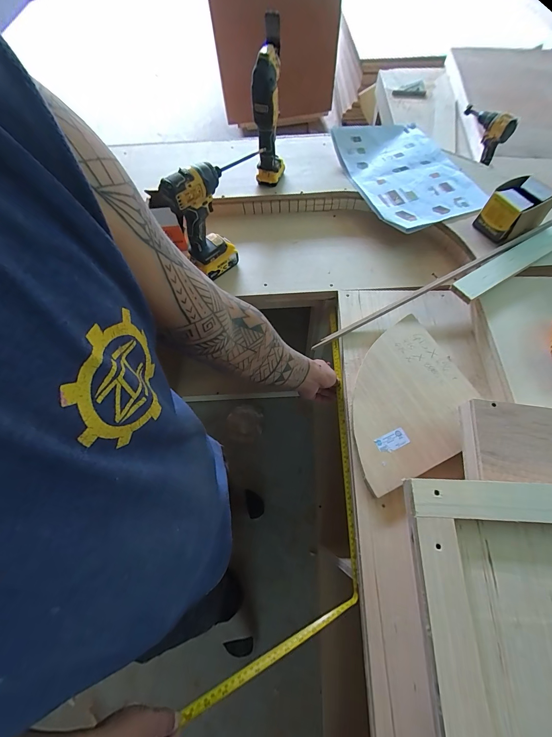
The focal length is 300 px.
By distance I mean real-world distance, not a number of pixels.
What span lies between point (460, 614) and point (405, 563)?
0.434 feet

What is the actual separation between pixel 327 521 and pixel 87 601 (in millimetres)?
1077

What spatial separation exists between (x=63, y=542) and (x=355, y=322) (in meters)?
0.635

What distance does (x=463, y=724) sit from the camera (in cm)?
33.3

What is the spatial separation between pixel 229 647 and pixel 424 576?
934 millimetres

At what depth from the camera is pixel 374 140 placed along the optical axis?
36.78 inches

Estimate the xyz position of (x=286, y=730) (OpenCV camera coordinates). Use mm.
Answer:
(31, 1101, 923)

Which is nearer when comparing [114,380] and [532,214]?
[114,380]

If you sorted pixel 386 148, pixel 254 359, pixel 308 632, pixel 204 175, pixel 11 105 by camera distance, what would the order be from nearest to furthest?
pixel 11 105, pixel 254 359, pixel 308 632, pixel 204 175, pixel 386 148

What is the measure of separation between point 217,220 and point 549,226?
863mm

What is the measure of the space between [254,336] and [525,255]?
0.716 meters

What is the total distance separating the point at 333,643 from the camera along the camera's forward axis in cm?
96.7

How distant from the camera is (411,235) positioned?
81.7 centimetres

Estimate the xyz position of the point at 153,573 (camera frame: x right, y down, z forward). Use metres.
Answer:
(-0.107, 0.179, 0.265)

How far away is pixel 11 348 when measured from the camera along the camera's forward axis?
14.2 cm

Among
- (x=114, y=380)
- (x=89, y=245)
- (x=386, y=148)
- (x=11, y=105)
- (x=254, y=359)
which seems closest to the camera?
(x=11, y=105)

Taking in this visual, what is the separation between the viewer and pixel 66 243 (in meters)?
0.158

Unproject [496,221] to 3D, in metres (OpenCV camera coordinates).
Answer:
(0.533, -0.354, 0.731)

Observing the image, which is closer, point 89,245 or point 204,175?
point 89,245

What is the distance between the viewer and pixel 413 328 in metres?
0.683

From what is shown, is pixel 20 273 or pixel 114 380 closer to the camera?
pixel 20 273

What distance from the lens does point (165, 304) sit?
0.880 feet

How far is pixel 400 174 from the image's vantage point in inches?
34.78
